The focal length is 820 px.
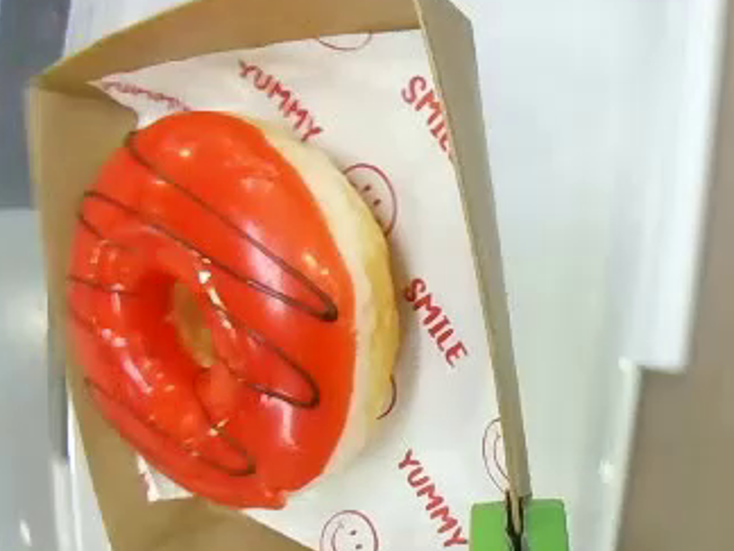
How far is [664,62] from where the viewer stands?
0.827 ft

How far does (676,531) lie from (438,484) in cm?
15.0

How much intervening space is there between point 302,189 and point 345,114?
2.4 centimetres

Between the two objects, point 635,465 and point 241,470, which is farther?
point 635,465

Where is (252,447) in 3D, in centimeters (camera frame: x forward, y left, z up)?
(16.9, 2.5, -3.6)

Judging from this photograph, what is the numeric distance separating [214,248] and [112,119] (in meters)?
0.067

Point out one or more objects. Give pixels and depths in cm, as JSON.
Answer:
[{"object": "red-glazed donut", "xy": [229, 304], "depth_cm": 16.1}]

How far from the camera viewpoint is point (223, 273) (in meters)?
0.160

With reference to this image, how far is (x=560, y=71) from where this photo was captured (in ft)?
0.940

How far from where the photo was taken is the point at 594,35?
0.279 m

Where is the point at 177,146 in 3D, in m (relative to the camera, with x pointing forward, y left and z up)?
(0.167, 0.040, 0.027)

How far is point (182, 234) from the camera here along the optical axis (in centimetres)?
16.6

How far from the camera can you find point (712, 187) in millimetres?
267

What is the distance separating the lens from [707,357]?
10.72 inches

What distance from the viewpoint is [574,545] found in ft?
0.968

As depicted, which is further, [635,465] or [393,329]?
[635,465]

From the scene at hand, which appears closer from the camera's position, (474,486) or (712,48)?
(474,486)
